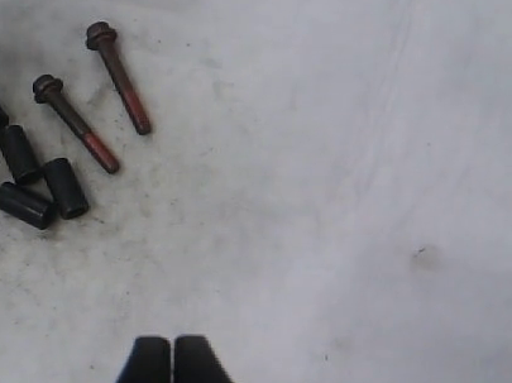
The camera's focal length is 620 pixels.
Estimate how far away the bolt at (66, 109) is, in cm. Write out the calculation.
Real span ≈ 7.2 cm
Edge pixels: (37, 80), (119, 162)
Span in pixels = √((119 - 37)² + (162 - 80)²) = 116 px
Distance = focal length · real span / span in pixels = 620 · 7.2 / 116 = 38.5 cm
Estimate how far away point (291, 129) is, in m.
0.36
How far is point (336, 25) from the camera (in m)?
0.37
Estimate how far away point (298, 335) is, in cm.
33.8
